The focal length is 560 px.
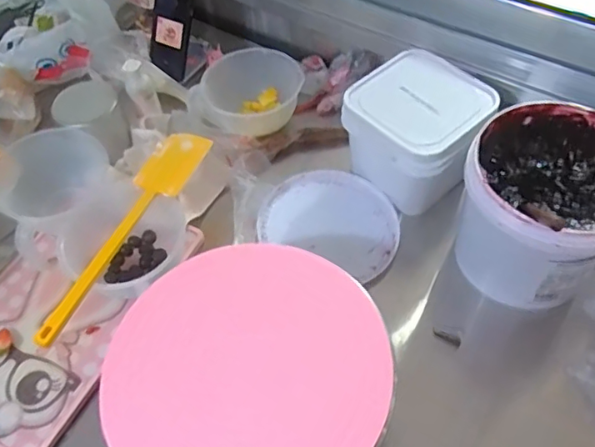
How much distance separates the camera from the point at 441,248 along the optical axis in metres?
0.822

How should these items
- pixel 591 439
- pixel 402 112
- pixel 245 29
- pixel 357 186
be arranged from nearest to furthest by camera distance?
pixel 591 439 → pixel 402 112 → pixel 357 186 → pixel 245 29

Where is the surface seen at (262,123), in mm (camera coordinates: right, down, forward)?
(-54, -158, 872)

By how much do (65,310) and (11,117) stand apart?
407 millimetres

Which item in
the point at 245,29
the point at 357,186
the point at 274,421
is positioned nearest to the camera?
the point at 274,421

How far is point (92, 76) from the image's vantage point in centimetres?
96.5

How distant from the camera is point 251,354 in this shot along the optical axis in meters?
0.561

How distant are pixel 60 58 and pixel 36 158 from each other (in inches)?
9.81

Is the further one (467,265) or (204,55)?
(204,55)

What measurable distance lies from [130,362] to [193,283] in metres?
0.100

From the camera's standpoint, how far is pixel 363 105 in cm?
75.9

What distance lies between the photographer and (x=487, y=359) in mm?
790

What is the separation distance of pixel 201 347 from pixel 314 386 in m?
0.121

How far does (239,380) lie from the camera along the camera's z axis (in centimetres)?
55.2

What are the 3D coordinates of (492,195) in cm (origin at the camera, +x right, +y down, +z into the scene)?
(21.3, -3.0, 60.7)

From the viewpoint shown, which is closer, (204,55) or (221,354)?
(221,354)

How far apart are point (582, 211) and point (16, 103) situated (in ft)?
2.705

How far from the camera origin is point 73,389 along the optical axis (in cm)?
67.0

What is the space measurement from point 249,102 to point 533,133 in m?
0.455

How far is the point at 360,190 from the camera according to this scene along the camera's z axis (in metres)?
0.822

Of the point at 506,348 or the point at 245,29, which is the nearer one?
the point at 506,348

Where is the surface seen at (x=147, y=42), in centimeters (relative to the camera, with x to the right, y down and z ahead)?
(-26.9, -32.5, 99.8)

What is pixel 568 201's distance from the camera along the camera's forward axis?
0.625m
